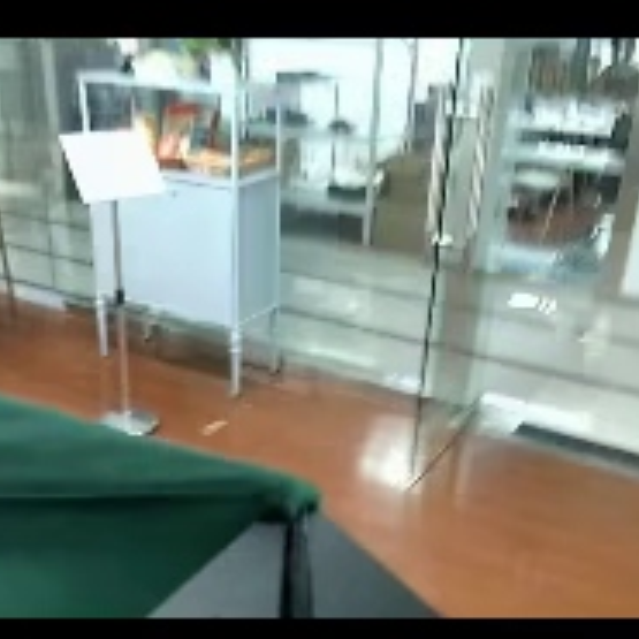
the spot at (343,578) depth (from camera)	5.7 inches
the spot at (264,588) depth (from camera)	5.5 inches
the spot at (367,564) depth (from camera)	6.0 inches
the spot at (281,557) depth (from camera)	6.3 inches
the spot at (229,568) depth (from camera)	5.8 inches
